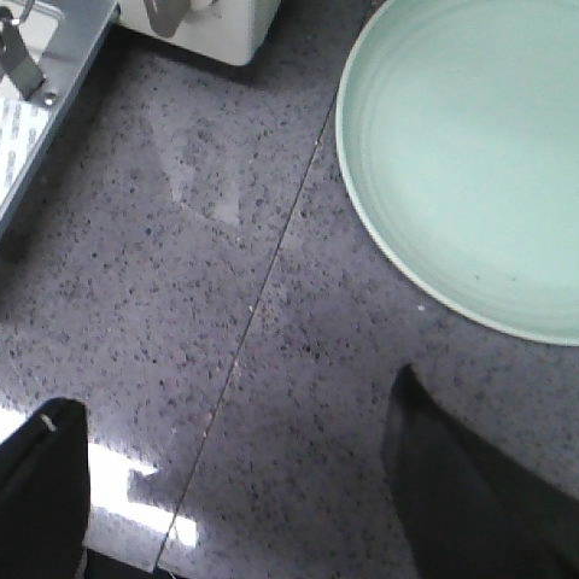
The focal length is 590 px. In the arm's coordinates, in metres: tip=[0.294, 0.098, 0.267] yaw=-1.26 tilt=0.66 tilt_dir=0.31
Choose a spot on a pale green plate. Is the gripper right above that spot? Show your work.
Pale green plate: pixel (473, 127)
Where the gripper would land: (237, 451)
Gap right in the image: about 0.121 m
Gap up in the image: about 0.151 m
Image right, in the arm's axes = (cos(yaw), sin(yaw)) = (cos(-1.26), sin(-1.26)) = (0.306, -0.952)
Image up, in the arm's axes = (-sin(yaw), cos(yaw)) = (0.952, 0.306)
Move = gap right * image right + gap up * image up = 0.121 * (0.306, -0.952) + 0.151 * (0.952, 0.306) = (0.181, -0.069) m
New position = tip + move = (0.294, 0.098) + (0.181, -0.069) = (0.475, 0.029) m
Distance to move = sqrt(0.181^2 + (-0.069)^2) = 0.194 m
Lined up (within 0.02 m)? 0.194 >= 0.02, so no
